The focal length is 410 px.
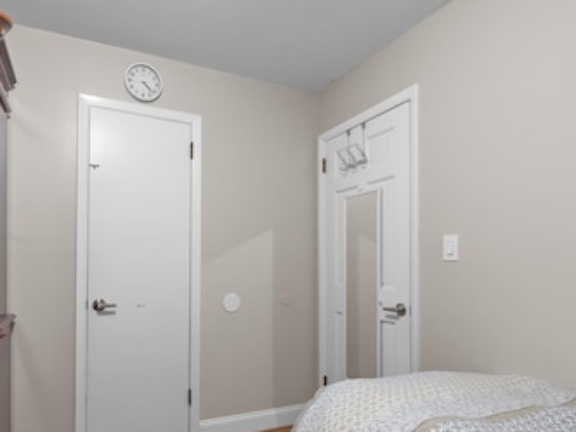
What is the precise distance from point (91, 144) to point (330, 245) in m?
1.74

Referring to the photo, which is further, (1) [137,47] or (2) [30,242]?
(1) [137,47]

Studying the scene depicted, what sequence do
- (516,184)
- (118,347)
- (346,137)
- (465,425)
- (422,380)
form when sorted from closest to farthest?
(465,425), (422,380), (516,184), (118,347), (346,137)

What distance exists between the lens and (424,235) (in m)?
2.28

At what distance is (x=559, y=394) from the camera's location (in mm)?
1406

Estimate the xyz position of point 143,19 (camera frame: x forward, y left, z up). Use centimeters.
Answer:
(229, 81, 105)

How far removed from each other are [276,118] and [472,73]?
1.38m

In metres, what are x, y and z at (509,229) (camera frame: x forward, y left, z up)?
(1.90, -0.95, -0.08)

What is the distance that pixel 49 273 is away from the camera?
2.17 m

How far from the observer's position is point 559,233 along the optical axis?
5.69 feet

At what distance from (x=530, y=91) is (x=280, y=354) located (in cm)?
212

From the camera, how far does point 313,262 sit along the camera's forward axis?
3.12 metres

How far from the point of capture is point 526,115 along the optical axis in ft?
6.24

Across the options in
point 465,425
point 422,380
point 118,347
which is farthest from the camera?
point 118,347

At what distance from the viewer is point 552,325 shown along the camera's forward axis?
1.70 metres

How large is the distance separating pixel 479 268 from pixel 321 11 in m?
1.53

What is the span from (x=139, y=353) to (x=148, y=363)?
9cm

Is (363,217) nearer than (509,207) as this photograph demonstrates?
No

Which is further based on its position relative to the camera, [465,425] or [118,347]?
[118,347]

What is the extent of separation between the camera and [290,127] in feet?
10.4

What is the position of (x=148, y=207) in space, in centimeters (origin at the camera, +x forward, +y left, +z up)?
(254, 91, 4)

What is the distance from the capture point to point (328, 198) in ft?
10.0

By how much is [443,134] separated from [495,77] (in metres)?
0.32
